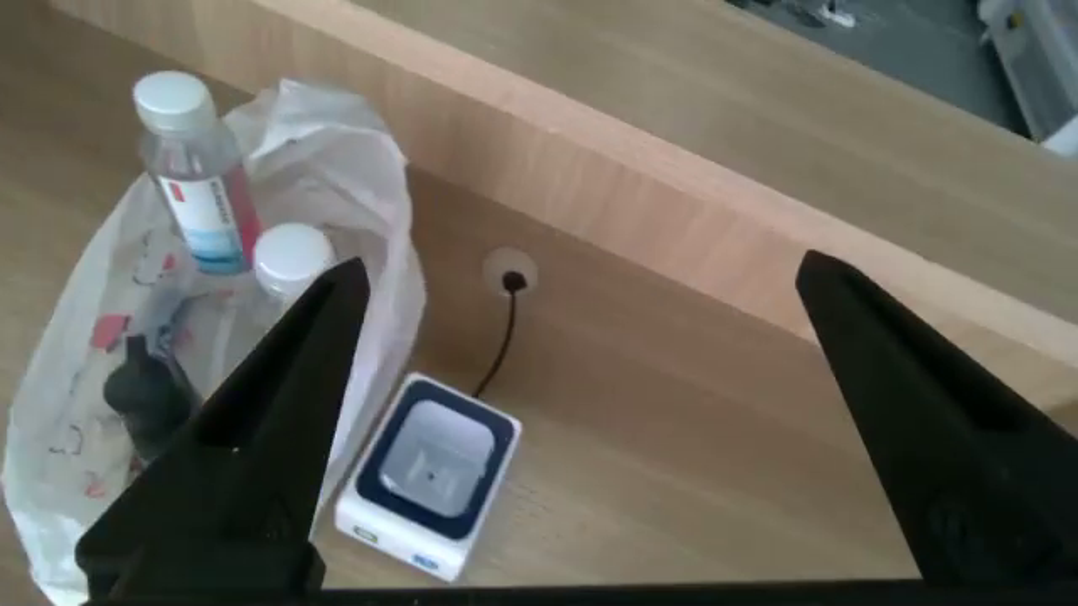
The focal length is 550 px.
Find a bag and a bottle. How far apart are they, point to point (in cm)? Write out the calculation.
Bag: at (320, 128), depth ≈ 40.3 cm
Bottle: at (192, 159), depth ≈ 35.5 cm
Gap in the image plane ≈ 7.4 cm
Depth gap = 40.3 - 35.5 = 4.8 cm
Distance = sqrt(gap in the image plane^2 + depth gap^2) = sqrt(7.4^2 + 4.8^2) = 8.8 cm
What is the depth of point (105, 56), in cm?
54.5
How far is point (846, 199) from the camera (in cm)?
35.1
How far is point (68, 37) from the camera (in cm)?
54.5
